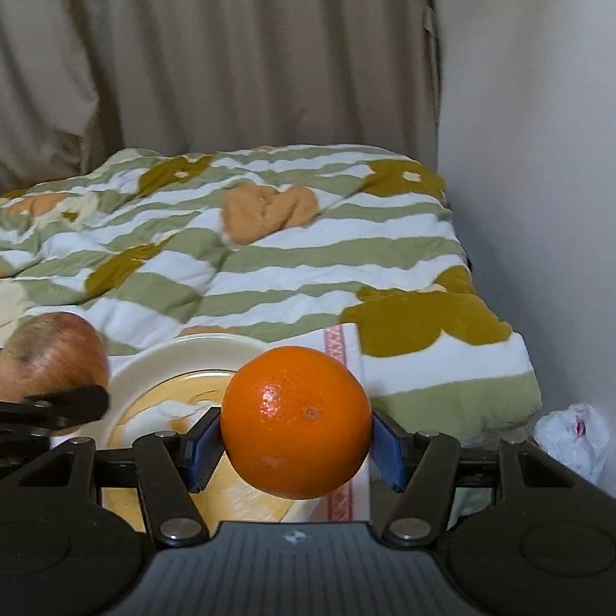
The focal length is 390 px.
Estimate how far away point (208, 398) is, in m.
0.315
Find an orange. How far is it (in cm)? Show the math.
Location: (295, 412)
Edges: (221, 414), (371, 431)
Apparent size = √((371 − 221)² + (431 − 414)²) = 151 px
Physical size ≈ 4.9 cm
Depth = focal length × physical size ÷ apparent size = 390 × 4.9 ÷ 151 = 12.7 cm
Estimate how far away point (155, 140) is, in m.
1.237
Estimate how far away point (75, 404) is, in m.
0.167
